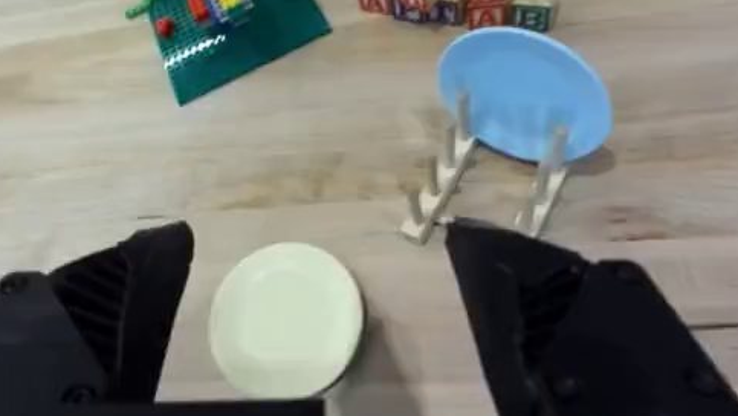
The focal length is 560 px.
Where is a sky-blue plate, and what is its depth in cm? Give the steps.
Location: (534, 86)
Edge pixels: (442, 94), (607, 94)
Size in the image = 607 - 442 = 165 px
Actual size: about 10.9 cm
Distance = focal length * actual size / size in the image = 560 * 10.9 / 165 = 37.0 cm
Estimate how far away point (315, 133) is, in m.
0.474
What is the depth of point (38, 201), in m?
0.519
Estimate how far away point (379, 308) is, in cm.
39.6
